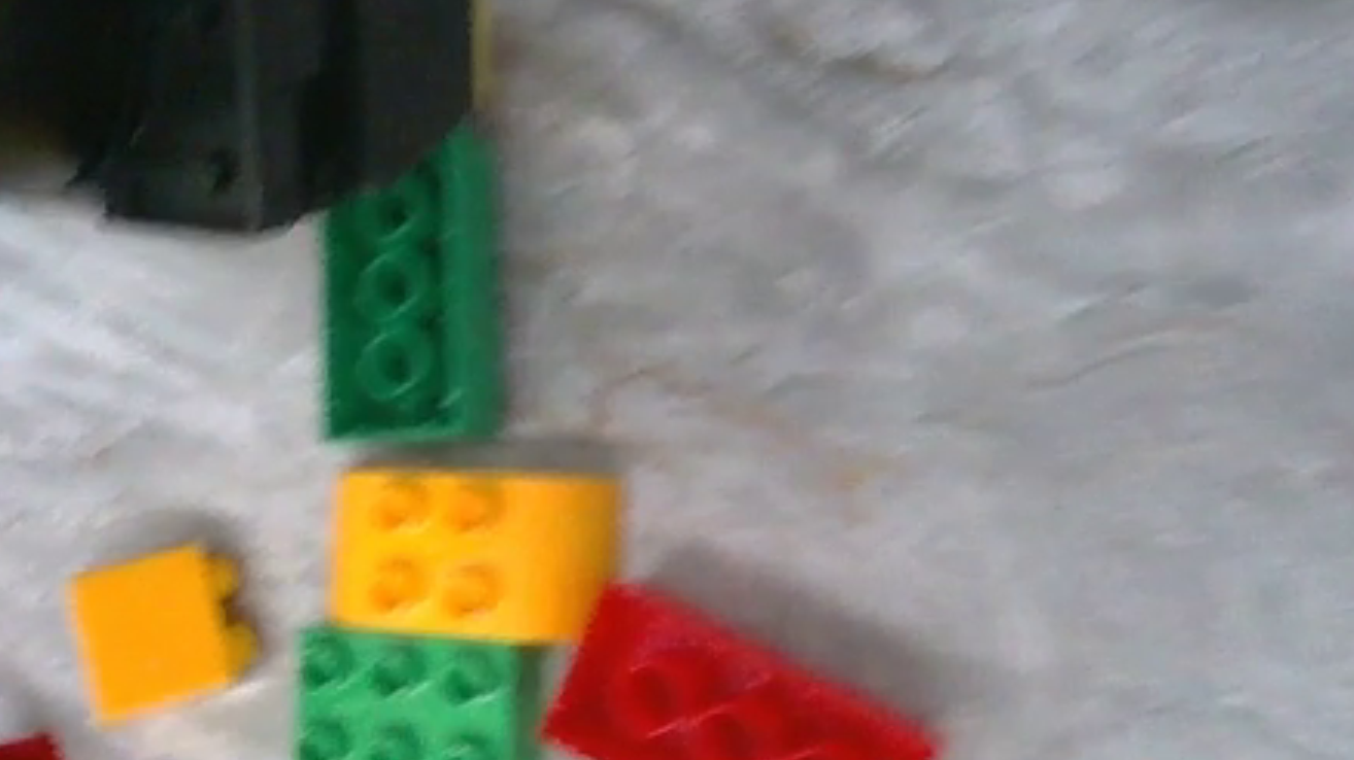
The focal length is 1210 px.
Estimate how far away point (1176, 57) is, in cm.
21.5
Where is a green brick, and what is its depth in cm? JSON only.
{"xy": [415, 718], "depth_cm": 23.6}
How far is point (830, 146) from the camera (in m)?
0.24
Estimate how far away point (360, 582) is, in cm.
24.4
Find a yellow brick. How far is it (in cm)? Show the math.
Pixel: (505, 557)
Edge pixels: (337, 551), (618, 563)
Apparent size = √((618 − 337)² + (563 − 551)²) = 281 px
Real size ≈ 5.7 cm
Distance = focal length × real size ÷ apparent size = 1210 × 5.7 ÷ 281 = 24.5 cm
